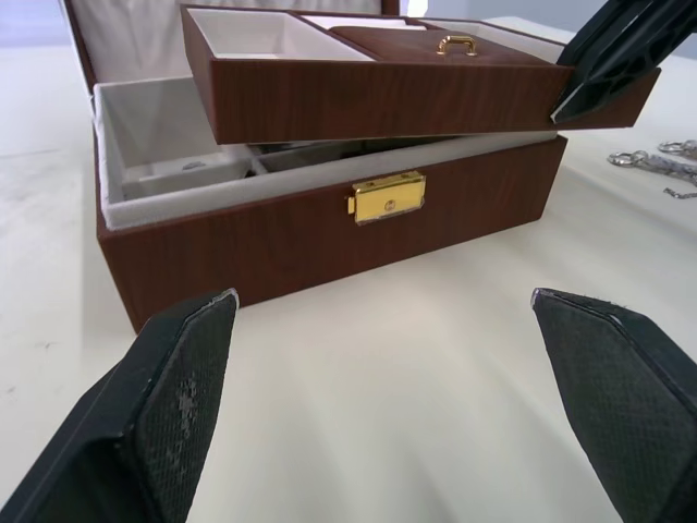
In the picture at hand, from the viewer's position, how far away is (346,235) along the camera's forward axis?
194 mm

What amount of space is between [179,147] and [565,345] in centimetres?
28.1

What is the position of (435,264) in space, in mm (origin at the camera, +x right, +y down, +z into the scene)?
(44, 1, 220)

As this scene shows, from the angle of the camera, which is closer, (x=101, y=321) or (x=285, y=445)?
(x=285, y=445)

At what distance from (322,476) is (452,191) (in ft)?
0.459

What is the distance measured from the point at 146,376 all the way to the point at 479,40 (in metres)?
0.271

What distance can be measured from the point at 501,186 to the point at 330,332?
119 mm

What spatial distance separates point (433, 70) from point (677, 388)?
5.34 inches

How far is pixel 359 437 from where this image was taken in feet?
0.470

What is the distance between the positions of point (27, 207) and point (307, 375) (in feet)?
0.707

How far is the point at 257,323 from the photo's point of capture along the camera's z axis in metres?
0.184

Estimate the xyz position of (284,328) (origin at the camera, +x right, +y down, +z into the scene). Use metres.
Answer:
(-0.028, 0.028, 0.182)

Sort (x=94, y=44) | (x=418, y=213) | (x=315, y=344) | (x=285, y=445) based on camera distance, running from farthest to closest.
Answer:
(x=94, y=44) → (x=418, y=213) → (x=315, y=344) → (x=285, y=445)

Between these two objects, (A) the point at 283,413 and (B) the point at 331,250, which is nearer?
(A) the point at 283,413

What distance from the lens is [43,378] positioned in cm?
16.0

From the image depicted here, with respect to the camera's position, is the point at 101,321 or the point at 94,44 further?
the point at 94,44

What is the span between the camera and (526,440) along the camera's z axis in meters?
0.143

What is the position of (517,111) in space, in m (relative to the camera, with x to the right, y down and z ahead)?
(0.074, -0.066, 0.187)

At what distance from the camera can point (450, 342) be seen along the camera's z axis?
0.178 meters

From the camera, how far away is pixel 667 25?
0.537ft

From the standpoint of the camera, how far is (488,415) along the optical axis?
15.0cm

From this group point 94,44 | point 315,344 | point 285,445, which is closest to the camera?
point 285,445

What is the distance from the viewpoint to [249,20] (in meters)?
0.261
